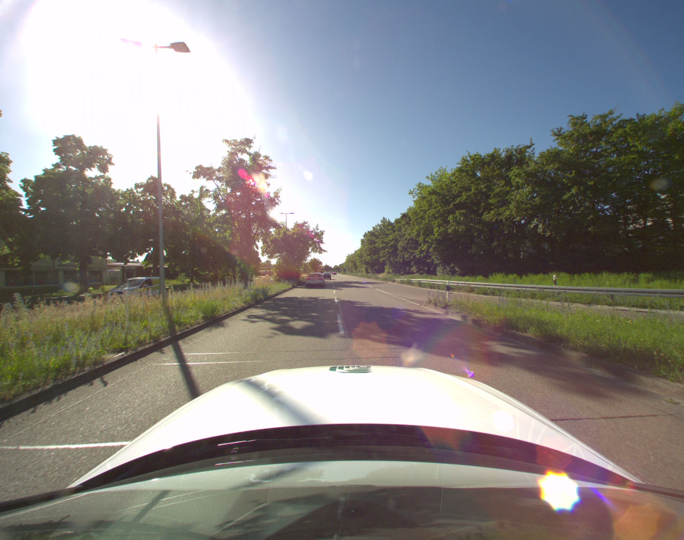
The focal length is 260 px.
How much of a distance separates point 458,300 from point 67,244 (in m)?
33.2

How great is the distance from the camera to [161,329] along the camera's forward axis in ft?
18.7

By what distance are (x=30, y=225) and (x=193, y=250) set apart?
27489mm

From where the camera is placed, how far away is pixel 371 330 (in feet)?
21.5

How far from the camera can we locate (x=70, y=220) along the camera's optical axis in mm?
23510

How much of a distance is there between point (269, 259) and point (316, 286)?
10225mm

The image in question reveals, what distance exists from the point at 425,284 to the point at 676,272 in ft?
47.3

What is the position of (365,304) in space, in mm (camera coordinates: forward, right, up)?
(11654, 834, -1616)

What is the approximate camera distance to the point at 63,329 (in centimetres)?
503

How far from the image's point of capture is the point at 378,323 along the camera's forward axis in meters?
7.32

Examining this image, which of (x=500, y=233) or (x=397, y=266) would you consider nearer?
(x=500, y=233)

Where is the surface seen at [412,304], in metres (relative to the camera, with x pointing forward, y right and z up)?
(11.19, 2.89, -1.56)

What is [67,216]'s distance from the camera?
2369 cm

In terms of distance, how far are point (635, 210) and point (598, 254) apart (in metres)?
3.43

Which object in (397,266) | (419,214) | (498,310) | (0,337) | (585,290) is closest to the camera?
(0,337)

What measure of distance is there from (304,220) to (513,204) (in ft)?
108

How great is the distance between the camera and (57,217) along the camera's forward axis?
77.3ft

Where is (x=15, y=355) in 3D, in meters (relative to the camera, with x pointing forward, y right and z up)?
(3.89, -5.04, -1.30)

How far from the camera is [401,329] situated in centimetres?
661

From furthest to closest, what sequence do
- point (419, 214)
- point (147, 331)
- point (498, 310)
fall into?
point (419, 214) > point (498, 310) > point (147, 331)

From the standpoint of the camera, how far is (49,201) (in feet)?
75.3

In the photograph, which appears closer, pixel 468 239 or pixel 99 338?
pixel 99 338

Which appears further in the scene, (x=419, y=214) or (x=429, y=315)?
(x=419, y=214)
